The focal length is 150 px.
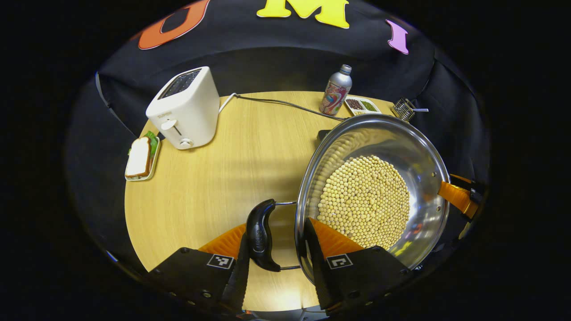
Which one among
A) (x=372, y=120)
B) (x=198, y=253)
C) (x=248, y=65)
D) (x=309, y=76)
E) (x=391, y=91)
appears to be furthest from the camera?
(x=391, y=91)

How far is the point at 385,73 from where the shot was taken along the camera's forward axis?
39.4 centimetres

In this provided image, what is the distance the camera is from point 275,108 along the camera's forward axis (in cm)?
37.1

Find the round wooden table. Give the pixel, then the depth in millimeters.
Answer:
(223, 178), 263 millimeters

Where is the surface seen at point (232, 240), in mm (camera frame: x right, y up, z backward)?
(-43, -72, -94)

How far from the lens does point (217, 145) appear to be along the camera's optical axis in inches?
11.72

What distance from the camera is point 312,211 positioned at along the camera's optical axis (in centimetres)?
15.8

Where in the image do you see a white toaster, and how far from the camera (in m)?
(185, 109), 0.188 m

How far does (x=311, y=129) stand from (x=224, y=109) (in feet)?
0.823

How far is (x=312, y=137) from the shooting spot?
12.89 inches

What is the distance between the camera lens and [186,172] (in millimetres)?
259

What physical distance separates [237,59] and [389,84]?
2.144 ft

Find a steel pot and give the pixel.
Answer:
(424, 156)

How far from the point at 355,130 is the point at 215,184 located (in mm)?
260

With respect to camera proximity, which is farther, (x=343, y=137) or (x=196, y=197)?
(x=196, y=197)

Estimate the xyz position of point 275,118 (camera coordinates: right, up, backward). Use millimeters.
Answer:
(-24, 130, -351)

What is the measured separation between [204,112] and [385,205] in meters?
0.361

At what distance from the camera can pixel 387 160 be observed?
0.607 ft

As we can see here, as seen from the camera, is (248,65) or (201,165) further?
(248,65)

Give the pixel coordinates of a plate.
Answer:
(155, 159)

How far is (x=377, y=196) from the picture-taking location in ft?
0.546
